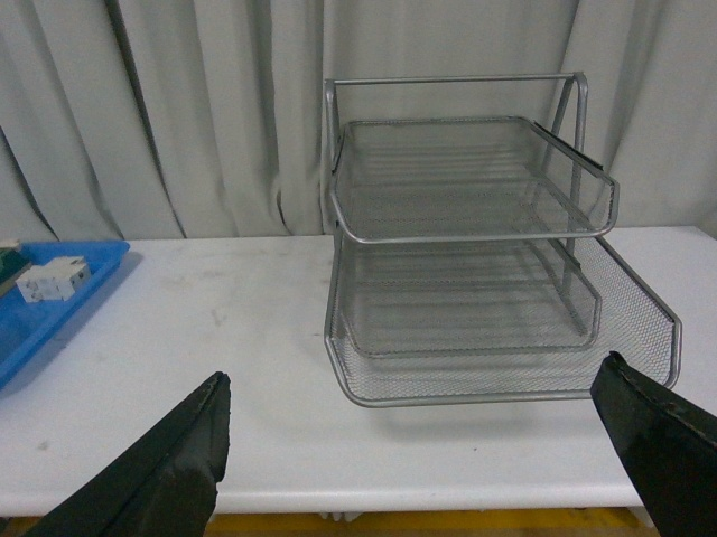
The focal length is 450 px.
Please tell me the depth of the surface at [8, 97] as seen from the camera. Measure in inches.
approximately 24.0 in
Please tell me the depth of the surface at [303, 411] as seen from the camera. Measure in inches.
approximately 16.9 in
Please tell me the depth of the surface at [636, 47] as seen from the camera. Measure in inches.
approximately 22.9 in
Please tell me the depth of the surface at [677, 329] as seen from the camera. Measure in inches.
approximately 11.5 in
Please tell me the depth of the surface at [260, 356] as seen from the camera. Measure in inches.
approximately 19.7 in
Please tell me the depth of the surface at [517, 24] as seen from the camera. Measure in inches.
approximately 22.2 in
